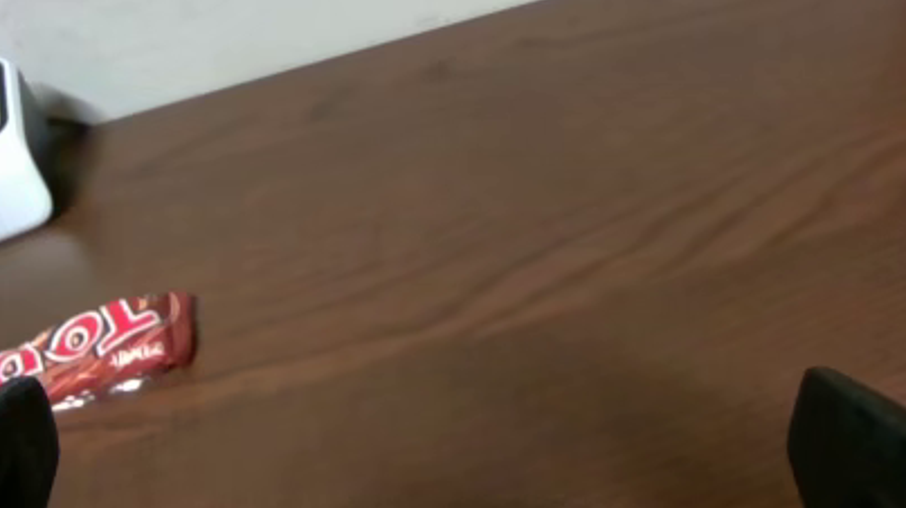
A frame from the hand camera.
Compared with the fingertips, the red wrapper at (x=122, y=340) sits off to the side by 137 millimeters to the left.
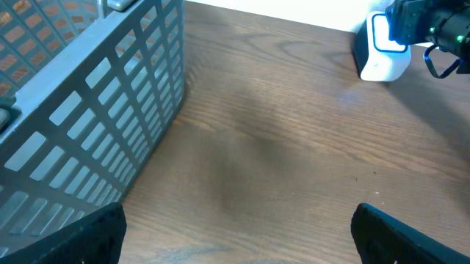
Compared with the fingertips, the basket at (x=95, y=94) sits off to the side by 111 millimeters to the left.
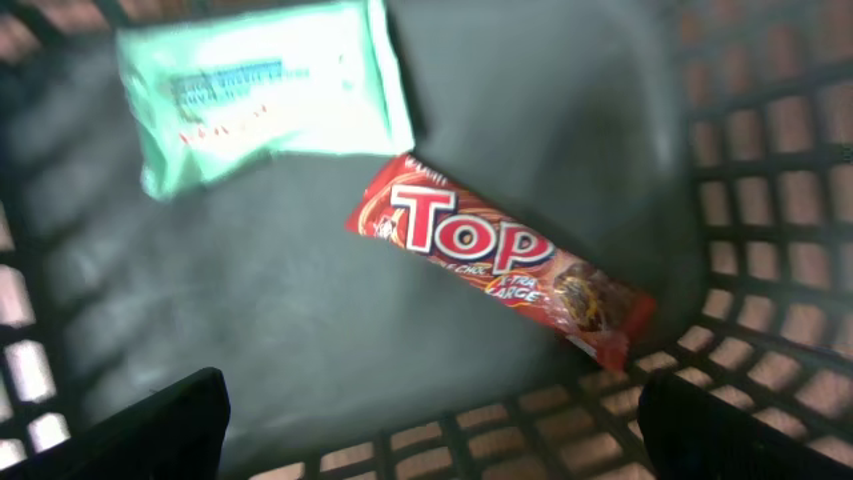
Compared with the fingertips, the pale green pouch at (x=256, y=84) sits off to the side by 79 millimeters to the left.
